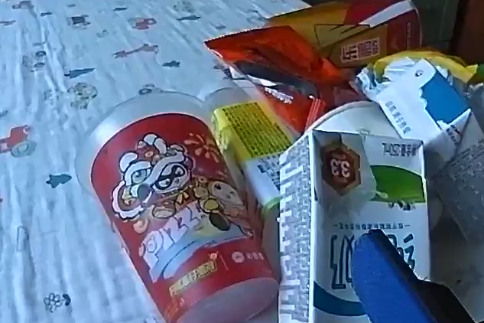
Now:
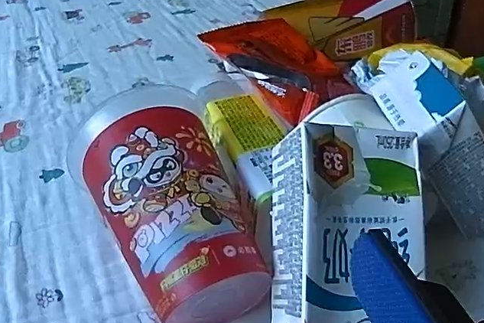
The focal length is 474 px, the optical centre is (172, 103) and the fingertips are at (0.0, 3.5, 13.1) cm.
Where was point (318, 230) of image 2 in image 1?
[325, 236]
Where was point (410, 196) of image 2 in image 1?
[416, 203]
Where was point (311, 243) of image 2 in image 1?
[318, 249]
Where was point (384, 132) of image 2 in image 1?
[390, 139]
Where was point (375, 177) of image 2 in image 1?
[382, 184]
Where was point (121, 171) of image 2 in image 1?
[130, 178]
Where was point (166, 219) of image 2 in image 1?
[175, 225]
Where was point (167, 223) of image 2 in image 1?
[175, 229]
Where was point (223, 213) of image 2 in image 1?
[231, 220]
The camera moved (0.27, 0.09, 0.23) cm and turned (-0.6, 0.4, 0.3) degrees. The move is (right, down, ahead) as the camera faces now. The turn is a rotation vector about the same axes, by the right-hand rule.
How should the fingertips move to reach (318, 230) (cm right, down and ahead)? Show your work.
Same point in image 1: (325, 236)
Lens distortion: too large to triangulate
Estimated depth ≈ 18.5 cm
Right of the camera ≈ 6.1 cm
Down from the camera ≈ 5.3 cm
Offset = (right, down, depth) - fingertips = (6.1, 5.3, 18.5) - (0.0, 3.5, 13.1) = (6.1, 1.8, 5.4) cm
If I closed now, would that point be between the fingertips? no
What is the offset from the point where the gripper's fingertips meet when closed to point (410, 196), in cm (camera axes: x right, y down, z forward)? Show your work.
Same point in image 1: (416, 203)
Lens distortion: too large to triangulate
Estimated depth ≈ 19.7 cm
Right of the camera ≈ 11.1 cm
Down from the camera ≈ 4.3 cm
Offset = (right, down, depth) - fingertips = (11.1, 4.3, 19.7) - (0.0, 3.5, 13.1) = (11.1, 0.8, 6.6) cm
If I closed now, would that point be between the fingertips? no
